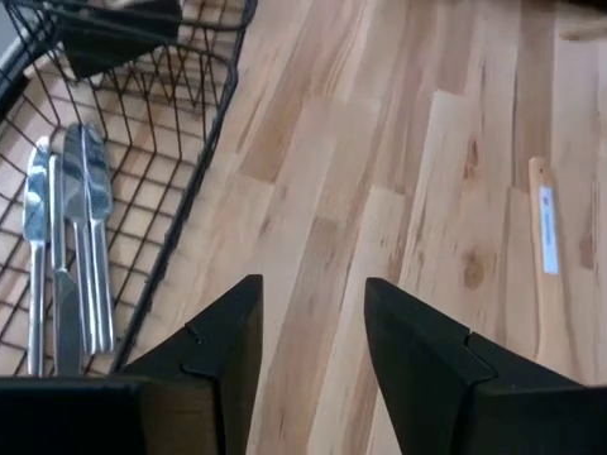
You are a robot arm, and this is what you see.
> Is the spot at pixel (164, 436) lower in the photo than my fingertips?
yes
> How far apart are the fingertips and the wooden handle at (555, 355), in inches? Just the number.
13.3
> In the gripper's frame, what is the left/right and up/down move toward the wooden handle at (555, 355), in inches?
8.9 right; 6.4 down
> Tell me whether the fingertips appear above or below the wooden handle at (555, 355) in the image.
above
